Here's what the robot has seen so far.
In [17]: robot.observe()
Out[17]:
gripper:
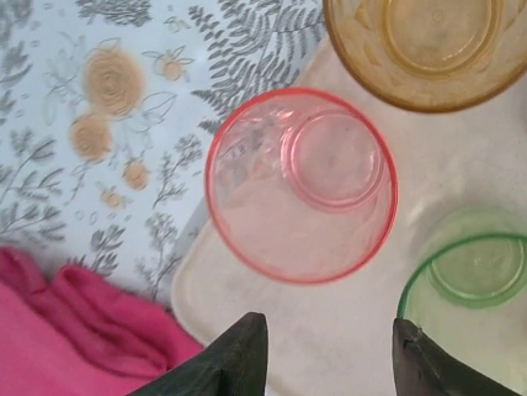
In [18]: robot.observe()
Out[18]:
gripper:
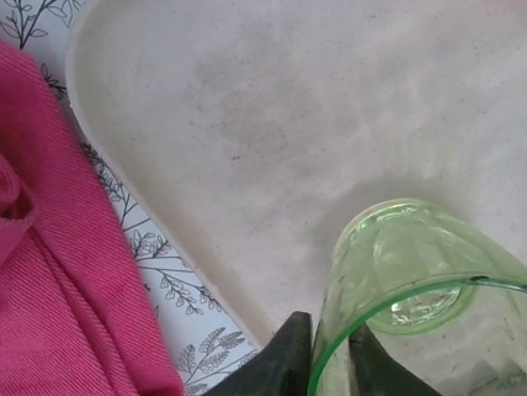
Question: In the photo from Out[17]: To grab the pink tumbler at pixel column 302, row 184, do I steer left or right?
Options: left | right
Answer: left

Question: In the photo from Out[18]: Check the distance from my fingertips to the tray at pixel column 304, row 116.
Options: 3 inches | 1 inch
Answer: 3 inches

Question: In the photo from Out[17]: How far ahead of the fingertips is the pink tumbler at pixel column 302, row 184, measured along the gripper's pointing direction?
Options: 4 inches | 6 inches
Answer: 6 inches

